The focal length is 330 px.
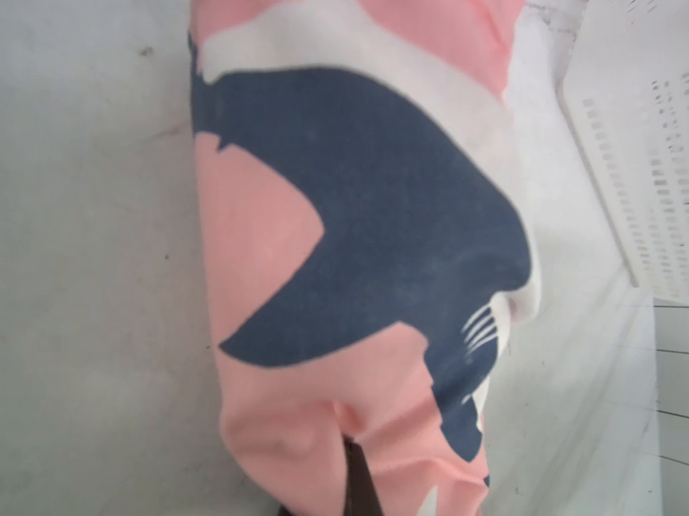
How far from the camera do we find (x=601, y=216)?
0.346 meters

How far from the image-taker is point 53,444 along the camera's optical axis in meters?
0.070

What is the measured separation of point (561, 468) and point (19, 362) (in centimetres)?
31.6

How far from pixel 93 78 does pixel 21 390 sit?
0.233 ft

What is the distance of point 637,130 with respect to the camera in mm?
286

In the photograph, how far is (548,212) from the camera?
264mm

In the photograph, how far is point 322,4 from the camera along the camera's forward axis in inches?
2.81

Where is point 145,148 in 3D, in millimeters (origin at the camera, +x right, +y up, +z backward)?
(-53, 27, -85)

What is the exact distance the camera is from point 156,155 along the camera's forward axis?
8.6cm

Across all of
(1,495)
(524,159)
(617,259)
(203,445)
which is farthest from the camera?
(617,259)

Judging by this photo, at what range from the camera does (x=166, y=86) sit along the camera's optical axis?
0.089 metres

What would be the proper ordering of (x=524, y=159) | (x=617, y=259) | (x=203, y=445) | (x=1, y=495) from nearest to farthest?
1. (x=1, y=495)
2. (x=203, y=445)
3. (x=524, y=159)
4. (x=617, y=259)

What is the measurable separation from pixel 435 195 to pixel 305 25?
0.042 meters

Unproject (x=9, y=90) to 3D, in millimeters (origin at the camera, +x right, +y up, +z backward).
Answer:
(-75, 35, -69)

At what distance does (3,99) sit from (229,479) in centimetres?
10.7

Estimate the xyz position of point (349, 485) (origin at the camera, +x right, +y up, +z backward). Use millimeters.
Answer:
(1, -46, -71)

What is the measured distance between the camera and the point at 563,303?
271 millimetres

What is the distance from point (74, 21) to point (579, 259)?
0.349m

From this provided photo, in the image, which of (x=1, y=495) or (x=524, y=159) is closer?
(x=1, y=495)

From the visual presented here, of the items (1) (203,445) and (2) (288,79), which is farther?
(1) (203,445)

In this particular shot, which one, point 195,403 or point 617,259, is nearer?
point 195,403

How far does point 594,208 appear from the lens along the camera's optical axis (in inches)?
13.15

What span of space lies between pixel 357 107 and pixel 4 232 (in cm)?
8.0
